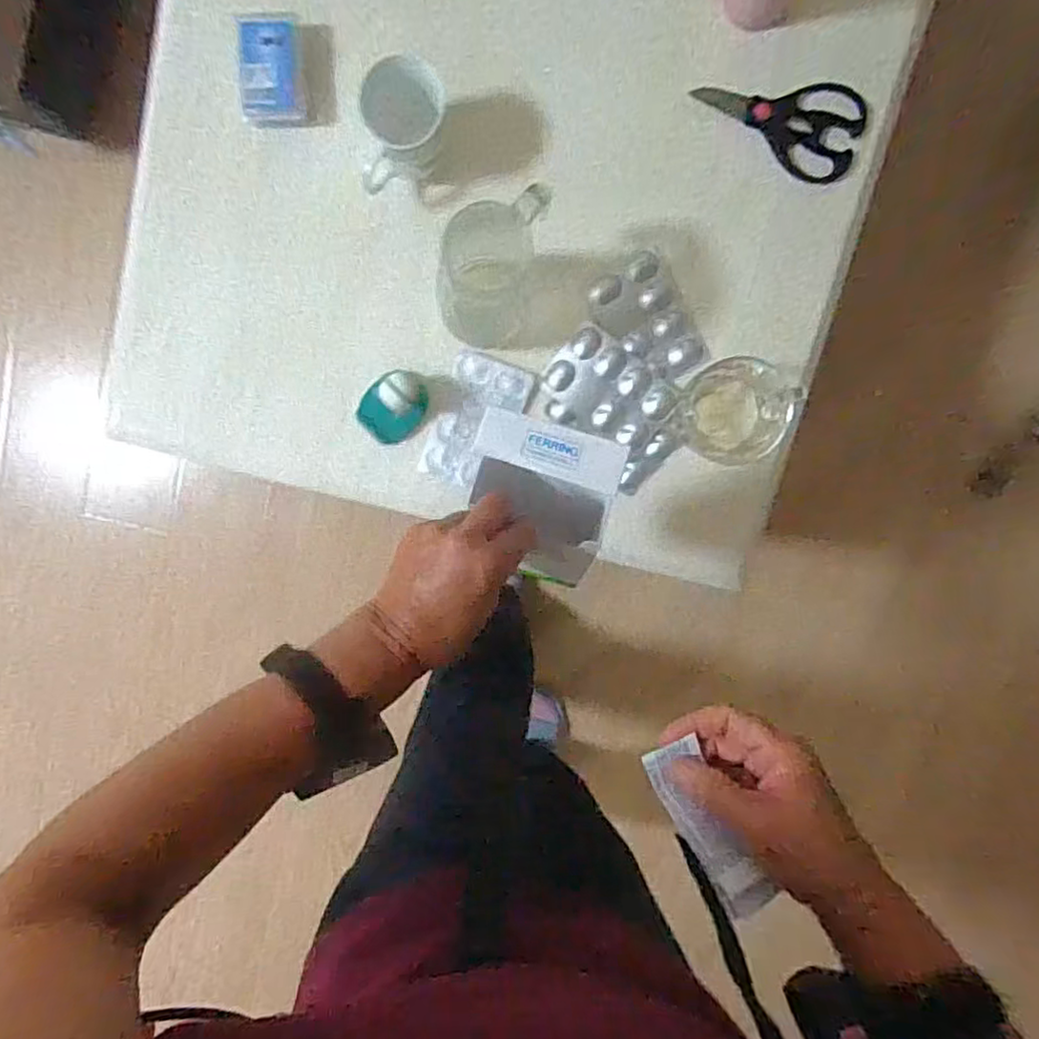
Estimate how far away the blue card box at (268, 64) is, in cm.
67.4
